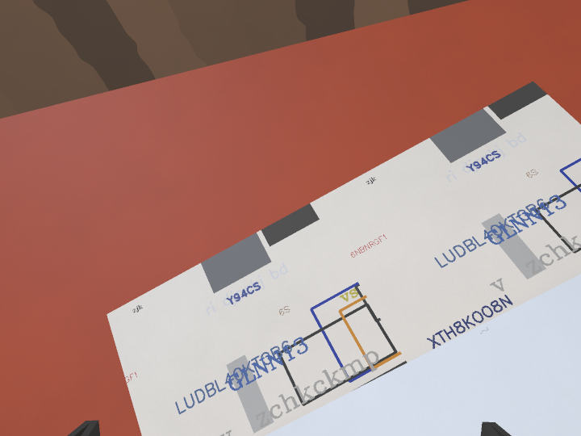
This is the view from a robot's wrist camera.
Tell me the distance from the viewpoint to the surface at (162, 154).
0.241m

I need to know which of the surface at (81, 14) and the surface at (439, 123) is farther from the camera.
the surface at (81, 14)

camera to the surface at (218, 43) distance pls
0.593m

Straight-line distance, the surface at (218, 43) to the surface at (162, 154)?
0.397m

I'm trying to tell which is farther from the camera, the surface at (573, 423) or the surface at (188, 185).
the surface at (188, 185)

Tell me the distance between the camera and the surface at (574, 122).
0.201m

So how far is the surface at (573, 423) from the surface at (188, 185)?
0.175m

